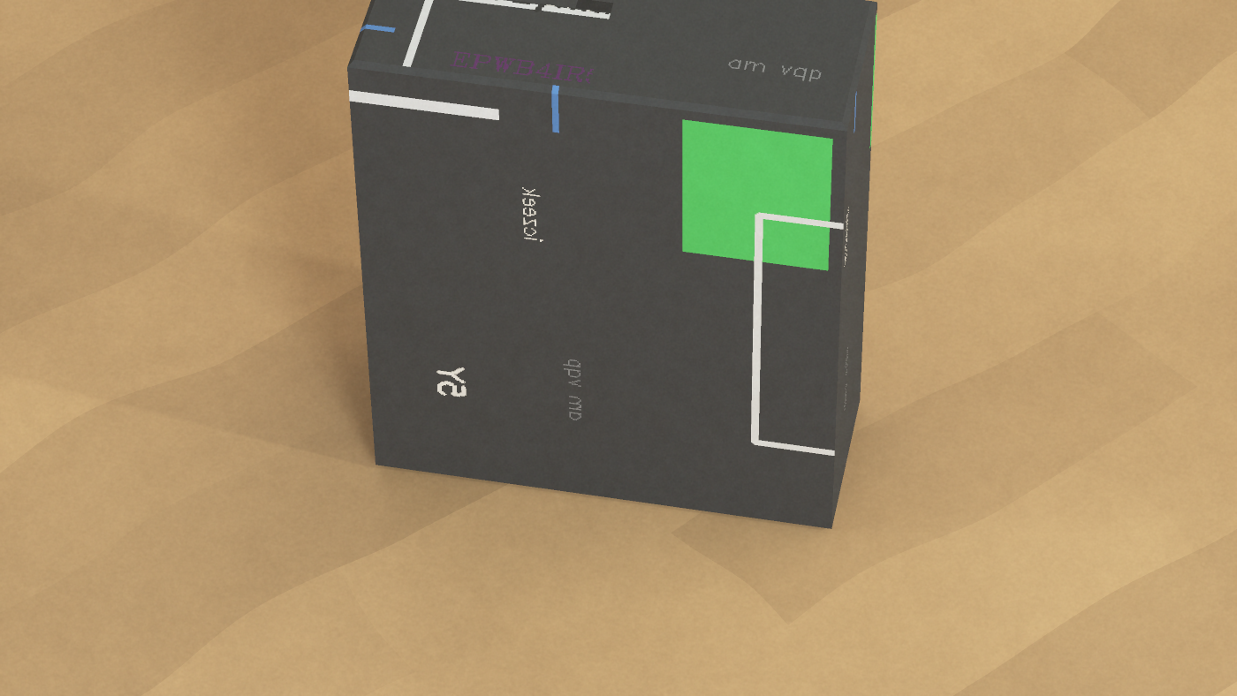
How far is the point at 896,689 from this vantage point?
2.045 ft

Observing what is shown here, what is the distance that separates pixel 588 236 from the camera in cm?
61.0

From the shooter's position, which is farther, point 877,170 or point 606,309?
point 877,170

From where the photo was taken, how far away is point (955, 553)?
64.1cm

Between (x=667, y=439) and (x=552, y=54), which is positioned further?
(x=667, y=439)

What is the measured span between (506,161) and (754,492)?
6.9 centimetres

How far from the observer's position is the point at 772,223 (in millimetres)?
602

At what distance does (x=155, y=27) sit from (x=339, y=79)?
3.3 centimetres

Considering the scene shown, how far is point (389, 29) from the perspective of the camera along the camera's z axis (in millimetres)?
600

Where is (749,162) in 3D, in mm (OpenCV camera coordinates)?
(18, -25, 594)

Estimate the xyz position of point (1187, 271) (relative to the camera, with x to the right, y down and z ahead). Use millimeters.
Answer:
(87, -12, 681)

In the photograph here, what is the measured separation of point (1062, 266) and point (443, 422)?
0.10 m

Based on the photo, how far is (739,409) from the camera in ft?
2.06

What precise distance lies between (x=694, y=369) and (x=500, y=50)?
0.190ft

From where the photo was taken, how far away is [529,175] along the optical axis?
0.60 metres

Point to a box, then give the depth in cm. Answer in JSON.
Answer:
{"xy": [618, 244], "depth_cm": 61.0}

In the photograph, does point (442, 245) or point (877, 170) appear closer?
point (442, 245)

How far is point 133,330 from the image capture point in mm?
674
